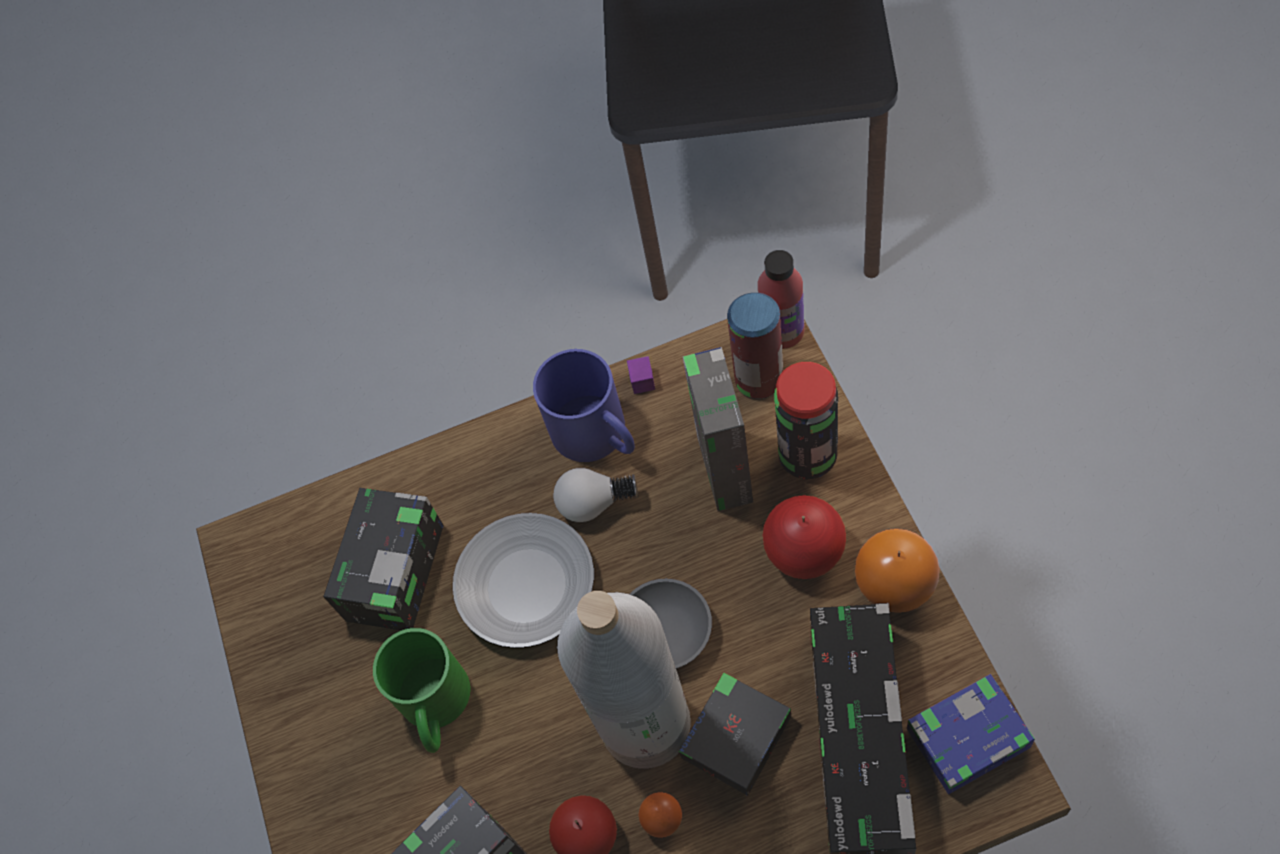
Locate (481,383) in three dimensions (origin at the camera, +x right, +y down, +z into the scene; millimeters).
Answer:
(-282, -78, 2389)

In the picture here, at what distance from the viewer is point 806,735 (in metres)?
1.270

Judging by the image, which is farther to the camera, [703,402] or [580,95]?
[580,95]

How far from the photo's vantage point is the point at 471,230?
8.382ft

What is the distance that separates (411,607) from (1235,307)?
1.590 m

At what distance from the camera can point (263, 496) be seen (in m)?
2.334

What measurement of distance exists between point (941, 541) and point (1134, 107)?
0.964 metres

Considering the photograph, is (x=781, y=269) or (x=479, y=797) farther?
(x=781, y=269)

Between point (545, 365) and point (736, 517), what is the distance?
253mm

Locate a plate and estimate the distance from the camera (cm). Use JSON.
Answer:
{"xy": [522, 579], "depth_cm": 137.8}

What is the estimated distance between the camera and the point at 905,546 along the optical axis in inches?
50.01

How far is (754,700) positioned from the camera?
4.146 feet

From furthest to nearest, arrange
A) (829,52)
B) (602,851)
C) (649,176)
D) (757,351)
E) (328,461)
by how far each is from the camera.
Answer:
1. (649,176)
2. (328,461)
3. (829,52)
4. (757,351)
5. (602,851)

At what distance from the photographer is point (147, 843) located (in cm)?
206.6

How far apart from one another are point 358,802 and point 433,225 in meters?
1.488

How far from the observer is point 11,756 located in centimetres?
216.2

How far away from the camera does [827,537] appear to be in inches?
50.74

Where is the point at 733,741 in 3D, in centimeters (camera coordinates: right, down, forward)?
(8.7, 29.3, 124.8)
